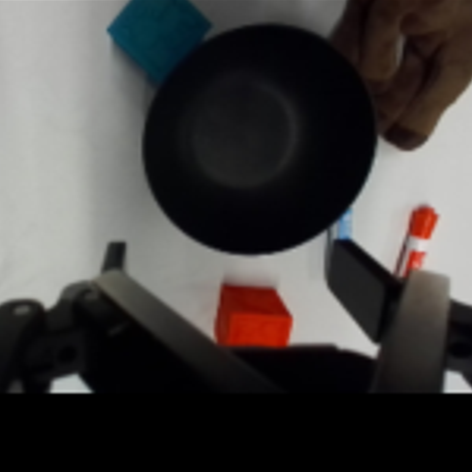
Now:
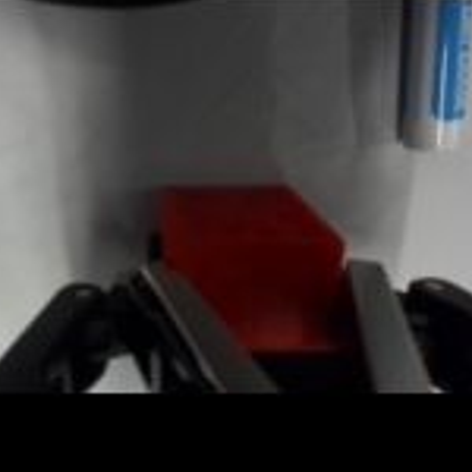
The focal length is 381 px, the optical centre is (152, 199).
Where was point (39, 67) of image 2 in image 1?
[183, 237]
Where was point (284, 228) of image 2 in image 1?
[271, 312]
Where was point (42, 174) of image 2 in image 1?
[175, 276]
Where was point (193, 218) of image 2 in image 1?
[240, 304]
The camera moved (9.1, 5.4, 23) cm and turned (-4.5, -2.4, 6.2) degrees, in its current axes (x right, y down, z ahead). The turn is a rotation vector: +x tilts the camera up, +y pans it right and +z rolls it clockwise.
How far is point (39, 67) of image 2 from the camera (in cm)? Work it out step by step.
Same point in image 1: (183, 237)
Lens distortion: small
With the camera's turn undone = (183, 237) rotated by (4.5, 2.4, -6.2) degrees = (201, 203)
Disparity in x = 201 - 39 = 162 px
Pixels from centre = 201 - 152 = 49 px
Depth = (focal length * move right - pixels from centre * move ahead) / disparity = (381 * 9.1 - 49 * 23) / 162 = (3467.1 - 1127) / 162 = 2340.1 / 162 = 14.4 cm
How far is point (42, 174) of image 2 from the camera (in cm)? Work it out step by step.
Same point in image 1: (175, 276)
Lens distortion: small
With the camera's turn undone = (175, 276) rotated by (4.5, 2.4, -6.2) degrees = (197, 242)
Disparity in x = 197 - 42 = 155 px
Pixels from centre = 197 - 152 = 45 px
Depth = (focal length * move right - pixels from centre * move ahead) / disparity = (381 * 9.1 - 45 * 23) / 155 = (3467.1 - 1035) / 155 = 2432.1 / 155 = 15.7 cm
